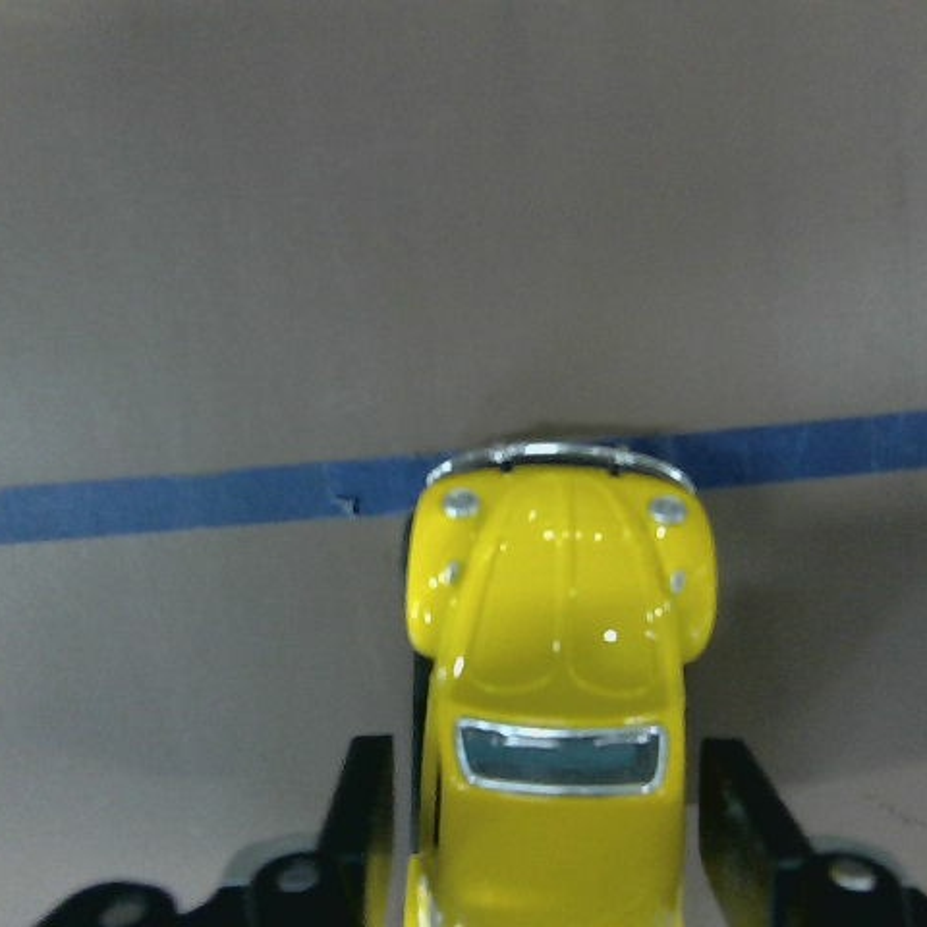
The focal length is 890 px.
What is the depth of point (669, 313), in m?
0.156
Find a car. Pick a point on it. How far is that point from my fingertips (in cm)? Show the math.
Where the fingertips would meet: at (543, 787), depth ≈ 16.0 cm
Car: at (561, 618), depth ≈ 14.0 cm
Forward = object depth - fingertip depth = 14.0 - 16.0 = -2.0 cm
Right of the fingertips ≈ 0.1 cm
Down from the fingertips ≈ -3.4 cm
Distance = √(forward² + right² + down²) = √((-2.0)² + 0.1² + (-3.4)²) = 3.9 cm
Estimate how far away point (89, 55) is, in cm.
15.1
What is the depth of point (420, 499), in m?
0.152
